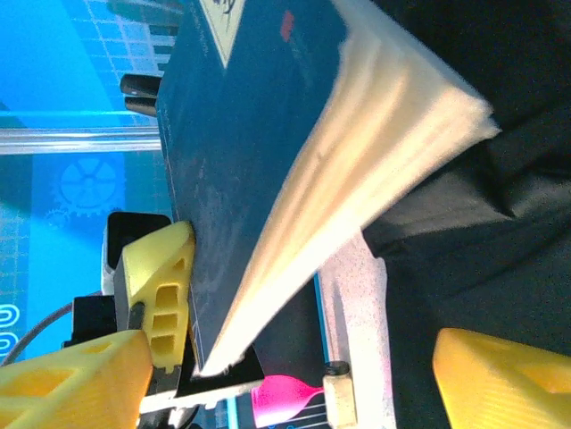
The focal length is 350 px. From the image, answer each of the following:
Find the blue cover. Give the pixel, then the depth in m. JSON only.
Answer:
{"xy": [251, 134], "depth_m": 0.098}

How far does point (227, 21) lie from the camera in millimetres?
123

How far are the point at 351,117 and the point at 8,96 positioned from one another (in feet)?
2.662

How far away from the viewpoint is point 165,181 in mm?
816

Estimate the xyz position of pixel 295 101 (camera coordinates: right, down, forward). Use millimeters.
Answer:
(2, -26, 77)

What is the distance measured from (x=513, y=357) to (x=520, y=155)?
13.4cm

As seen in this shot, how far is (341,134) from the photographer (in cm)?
6.5

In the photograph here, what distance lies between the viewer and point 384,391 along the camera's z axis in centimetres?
48.9

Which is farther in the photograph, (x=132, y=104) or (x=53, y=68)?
(x=53, y=68)

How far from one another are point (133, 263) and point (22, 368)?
0.079 meters

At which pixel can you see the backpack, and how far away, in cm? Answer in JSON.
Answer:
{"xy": [500, 179], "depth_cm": 18.4}

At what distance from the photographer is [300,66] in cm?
7.7

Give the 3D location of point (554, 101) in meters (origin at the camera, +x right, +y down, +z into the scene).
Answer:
(0.121, -0.052, 0.156)

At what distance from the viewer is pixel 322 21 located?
0.070m

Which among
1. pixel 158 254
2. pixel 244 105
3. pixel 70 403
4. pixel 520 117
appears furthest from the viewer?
pixel 520 117

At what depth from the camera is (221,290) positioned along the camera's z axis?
11.5 cm

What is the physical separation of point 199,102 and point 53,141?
2.581 ft

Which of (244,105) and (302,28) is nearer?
(302,28)

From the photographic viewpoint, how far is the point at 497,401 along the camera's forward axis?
0.067 m
